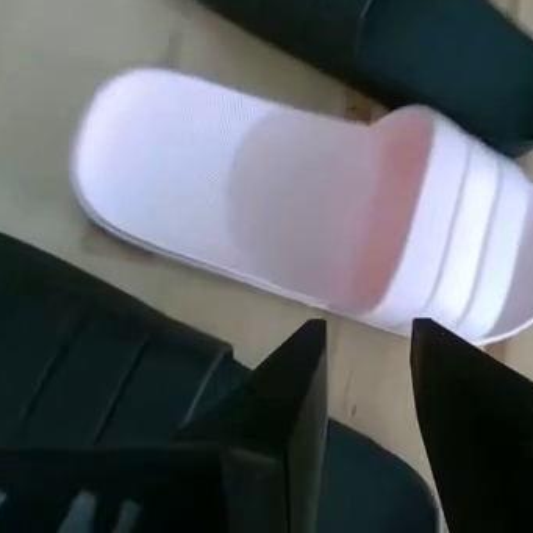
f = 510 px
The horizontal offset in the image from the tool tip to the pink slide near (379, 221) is 11 mm to the right.
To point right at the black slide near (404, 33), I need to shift 27 mm to the right and 70 mm up.
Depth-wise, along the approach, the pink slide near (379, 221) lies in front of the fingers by 110 mm.
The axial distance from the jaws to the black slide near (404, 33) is 173 mm.
